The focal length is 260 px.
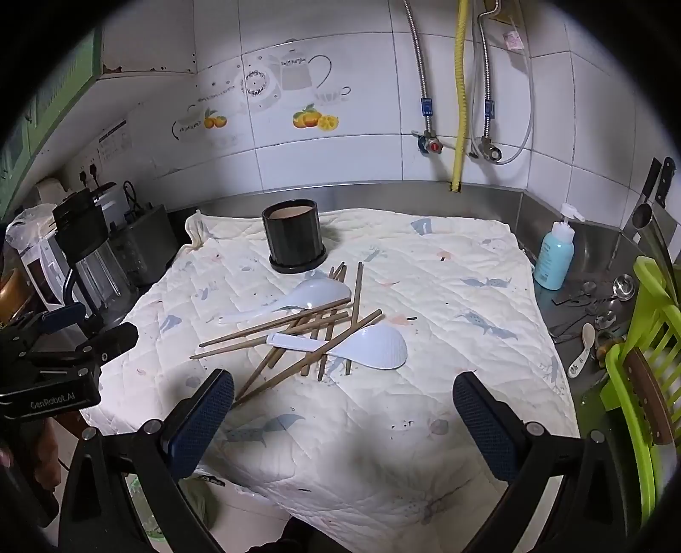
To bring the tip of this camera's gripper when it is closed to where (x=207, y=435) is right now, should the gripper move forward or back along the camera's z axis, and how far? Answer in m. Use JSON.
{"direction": "back", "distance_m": 0.052}

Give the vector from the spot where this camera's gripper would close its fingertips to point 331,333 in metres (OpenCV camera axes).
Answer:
(-0.015, 0.018, 0.220)

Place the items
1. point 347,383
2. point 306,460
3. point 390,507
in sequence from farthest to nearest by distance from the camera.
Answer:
1. point 347,383
2. point 306,460
3. point 390,507

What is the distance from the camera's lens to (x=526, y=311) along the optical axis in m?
0.336

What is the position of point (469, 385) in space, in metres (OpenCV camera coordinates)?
(0.051, 0.037, 0.091)

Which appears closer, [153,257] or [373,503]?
[373,503]

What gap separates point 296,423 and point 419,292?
0.871 ft

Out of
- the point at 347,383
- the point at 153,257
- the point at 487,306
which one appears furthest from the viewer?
the point at 153,257

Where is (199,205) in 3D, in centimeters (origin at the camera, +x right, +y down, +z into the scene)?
(-37.5, -23.2, 58.8)

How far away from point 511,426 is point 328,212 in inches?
22.54

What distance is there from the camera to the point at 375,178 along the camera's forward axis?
548mm

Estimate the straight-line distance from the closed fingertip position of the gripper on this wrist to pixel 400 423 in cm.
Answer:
15.4

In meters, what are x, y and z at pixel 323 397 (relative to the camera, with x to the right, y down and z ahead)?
(-0.021, 0.115, 0.272)

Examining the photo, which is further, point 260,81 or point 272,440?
point 260,81

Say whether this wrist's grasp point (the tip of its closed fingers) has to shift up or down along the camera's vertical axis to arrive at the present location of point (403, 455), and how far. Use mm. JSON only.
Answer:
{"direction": "down", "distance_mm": 116}

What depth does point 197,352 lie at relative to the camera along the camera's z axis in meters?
0.338

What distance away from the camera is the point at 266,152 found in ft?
1.720

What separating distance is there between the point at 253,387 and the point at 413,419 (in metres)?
0.187

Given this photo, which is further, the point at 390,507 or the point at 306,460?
the point at 306,460

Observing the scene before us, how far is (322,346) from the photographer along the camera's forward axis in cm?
31.9

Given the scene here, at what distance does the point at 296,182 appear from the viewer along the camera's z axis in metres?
0.567

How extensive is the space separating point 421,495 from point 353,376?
6.12 inches

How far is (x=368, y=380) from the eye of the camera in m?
0.285

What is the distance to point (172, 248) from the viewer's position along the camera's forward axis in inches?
22.78

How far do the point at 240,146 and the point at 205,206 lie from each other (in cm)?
18.3

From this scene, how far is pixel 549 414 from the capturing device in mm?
202

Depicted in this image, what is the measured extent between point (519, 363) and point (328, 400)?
0.244 metres
